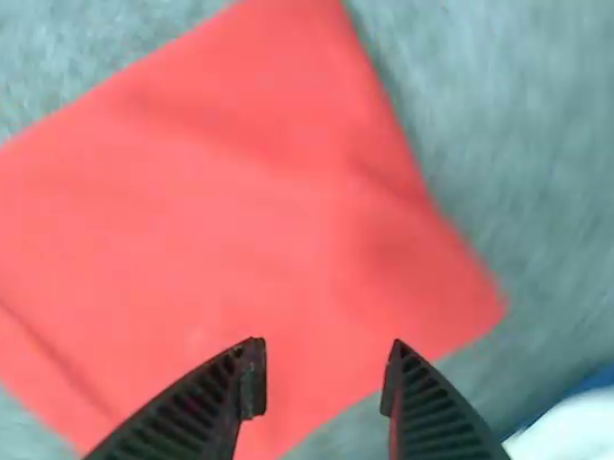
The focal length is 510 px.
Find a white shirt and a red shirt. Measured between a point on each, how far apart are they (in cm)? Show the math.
White shirt: at (597, 452), depth ≈ 19.5 cm
Red shirt: at (203, 226), depth ≈ 19.9 cm
Offset in the image plane ≈ 17.5 cm
Depth offset = 19.9 - 19.5 = 0.4 cm
Straight-line distance = √(offset in the image plane² + depth offset²) = √(17.5² + 0.4²) = 17.5 cm
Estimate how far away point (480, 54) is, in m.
0.189
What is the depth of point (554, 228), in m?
0.209
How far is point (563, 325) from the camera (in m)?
0.221
